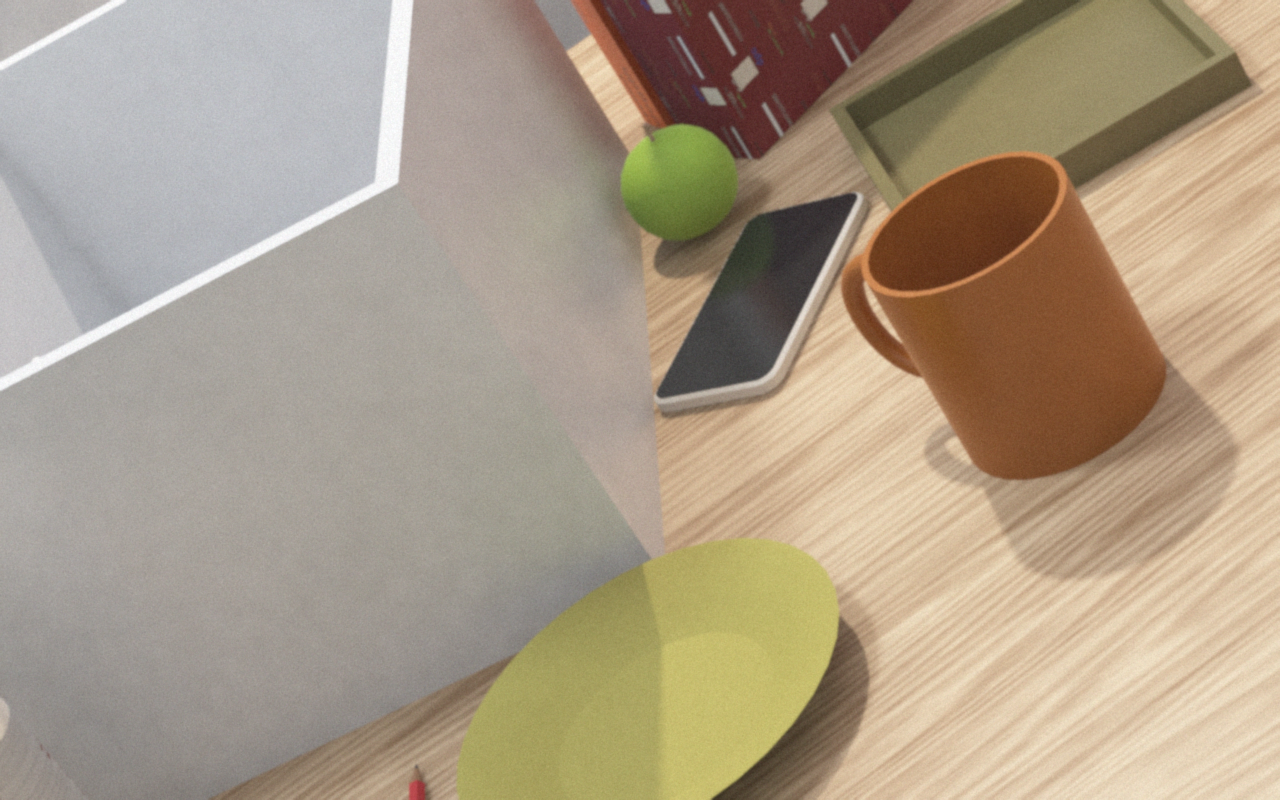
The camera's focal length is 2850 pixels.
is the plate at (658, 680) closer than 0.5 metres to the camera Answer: No.
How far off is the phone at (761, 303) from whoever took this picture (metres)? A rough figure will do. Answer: 1.3 metres.
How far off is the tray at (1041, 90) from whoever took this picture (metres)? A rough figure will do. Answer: 1.4 metres.
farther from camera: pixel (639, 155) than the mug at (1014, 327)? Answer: Yes.
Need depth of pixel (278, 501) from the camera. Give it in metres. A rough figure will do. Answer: 1.2 metres.
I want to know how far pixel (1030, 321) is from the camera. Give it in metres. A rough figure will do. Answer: 1.1 metres.
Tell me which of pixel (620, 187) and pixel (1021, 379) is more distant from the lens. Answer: Pixel (620, 187).
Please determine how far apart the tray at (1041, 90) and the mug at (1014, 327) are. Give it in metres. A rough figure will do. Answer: 0.3 metres.
